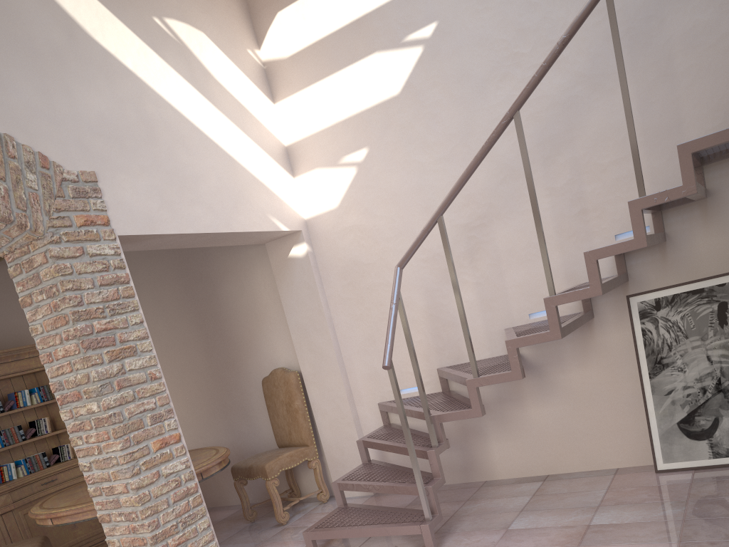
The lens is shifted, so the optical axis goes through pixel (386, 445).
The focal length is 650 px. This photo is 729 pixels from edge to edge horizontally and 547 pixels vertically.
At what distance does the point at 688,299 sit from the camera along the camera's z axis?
395 cm

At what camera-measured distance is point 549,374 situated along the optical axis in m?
4.60

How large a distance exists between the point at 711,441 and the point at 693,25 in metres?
2.39

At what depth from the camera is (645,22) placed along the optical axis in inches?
147

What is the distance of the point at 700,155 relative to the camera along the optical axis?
12.0 ft

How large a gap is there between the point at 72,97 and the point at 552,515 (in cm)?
360

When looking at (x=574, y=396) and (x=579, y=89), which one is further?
(x=574, y=396)

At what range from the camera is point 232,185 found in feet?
14.6

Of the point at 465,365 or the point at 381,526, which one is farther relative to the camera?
the point at 465,365

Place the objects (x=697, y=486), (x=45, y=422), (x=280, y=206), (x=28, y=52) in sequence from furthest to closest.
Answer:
(x=45, y=422) → (x=280, y=206) → (x=697, y=486) → (x=28, y=52)

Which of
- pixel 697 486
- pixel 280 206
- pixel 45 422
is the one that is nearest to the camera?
pixel 697 486

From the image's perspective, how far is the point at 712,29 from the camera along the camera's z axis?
11.8 feet

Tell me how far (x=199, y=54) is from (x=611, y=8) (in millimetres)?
2713

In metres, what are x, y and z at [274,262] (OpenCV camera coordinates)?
(-0.92, -1.51, 5.30)

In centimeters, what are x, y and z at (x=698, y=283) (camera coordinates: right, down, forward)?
(189, -98, 390)

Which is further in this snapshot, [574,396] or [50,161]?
[574,396]

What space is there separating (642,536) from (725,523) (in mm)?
406

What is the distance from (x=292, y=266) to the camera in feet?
17.1

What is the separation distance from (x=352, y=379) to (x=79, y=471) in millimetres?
2793

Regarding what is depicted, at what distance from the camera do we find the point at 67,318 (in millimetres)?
3322

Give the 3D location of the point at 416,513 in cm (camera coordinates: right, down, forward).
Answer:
(19, 43, 405)

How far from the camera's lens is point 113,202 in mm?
3596

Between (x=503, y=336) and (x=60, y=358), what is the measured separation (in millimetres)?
2886
